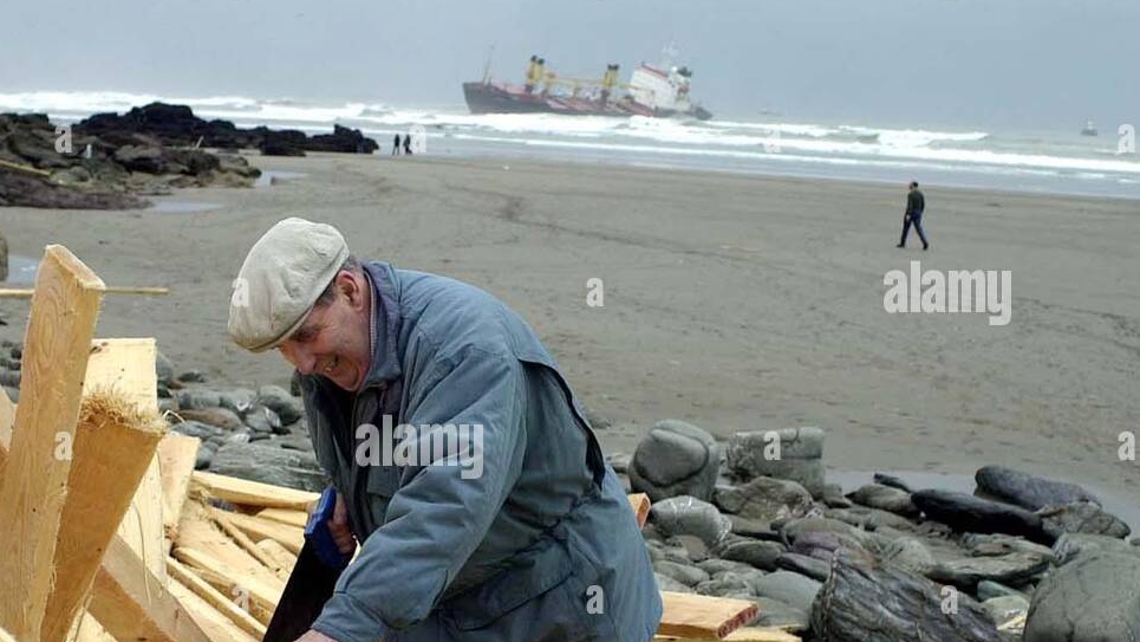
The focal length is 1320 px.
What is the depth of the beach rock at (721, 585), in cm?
723.8
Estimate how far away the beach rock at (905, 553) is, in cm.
796.9
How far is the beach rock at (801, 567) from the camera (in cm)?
769.5
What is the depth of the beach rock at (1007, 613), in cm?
713.7
